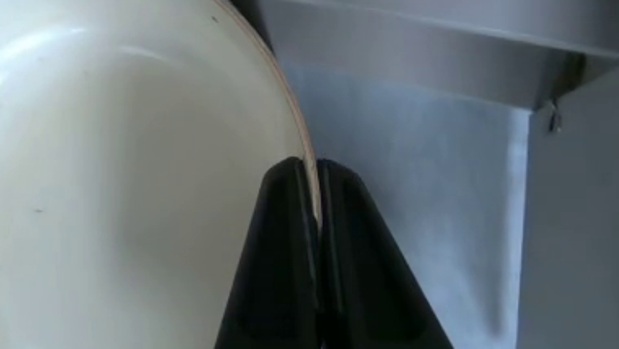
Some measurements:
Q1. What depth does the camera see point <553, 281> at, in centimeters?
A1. 61.4

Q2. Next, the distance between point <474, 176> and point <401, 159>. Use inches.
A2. 4.7

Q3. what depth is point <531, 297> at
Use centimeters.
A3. 69.7

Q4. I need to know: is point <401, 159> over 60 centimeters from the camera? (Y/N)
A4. Y.

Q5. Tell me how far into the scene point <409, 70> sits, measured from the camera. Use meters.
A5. 0.795

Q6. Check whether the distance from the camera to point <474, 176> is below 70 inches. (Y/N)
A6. Y.

